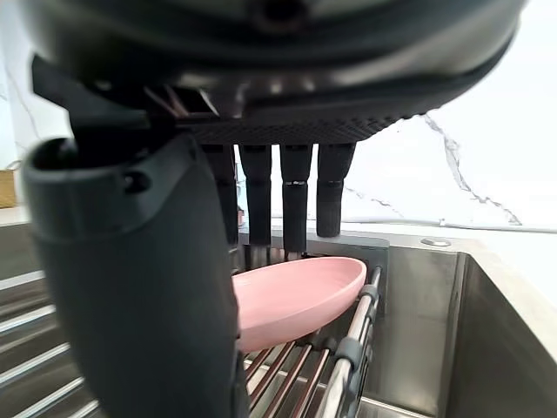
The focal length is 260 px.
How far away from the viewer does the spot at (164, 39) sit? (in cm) Roughly 4cm from the viewpoint.
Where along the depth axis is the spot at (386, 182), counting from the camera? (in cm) 41cm, roughly.
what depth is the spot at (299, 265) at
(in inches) That's 10in.
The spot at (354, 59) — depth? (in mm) The spot at (354, 59) sits about 47mm away.
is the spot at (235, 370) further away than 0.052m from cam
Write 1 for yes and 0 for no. 1
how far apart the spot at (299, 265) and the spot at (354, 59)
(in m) Approximately 0.23m.
